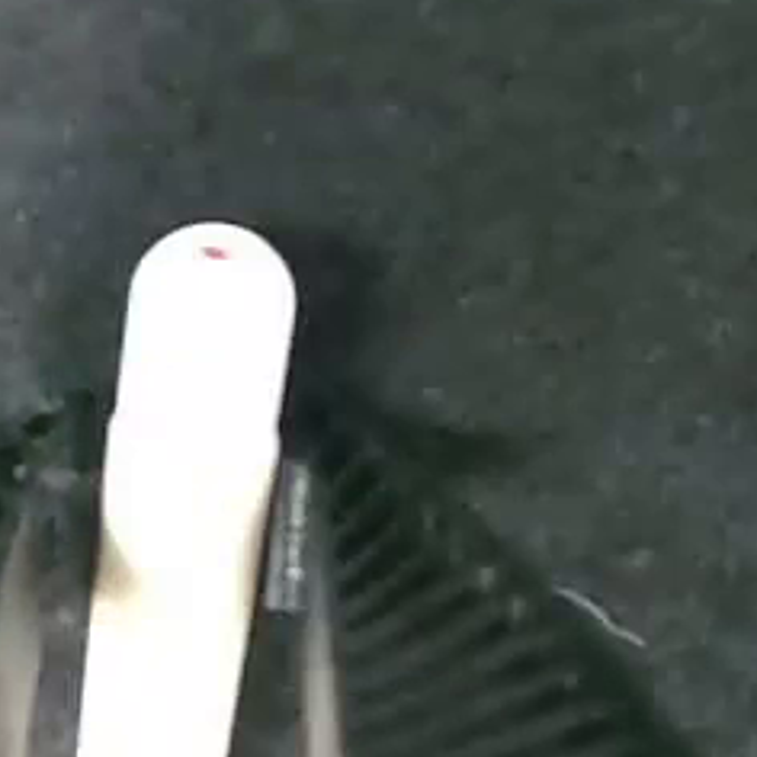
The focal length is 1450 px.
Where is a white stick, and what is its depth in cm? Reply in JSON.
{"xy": [213, 293], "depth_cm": 11.9}
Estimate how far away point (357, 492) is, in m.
0.119
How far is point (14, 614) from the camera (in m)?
0.110
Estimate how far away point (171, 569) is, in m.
0.125
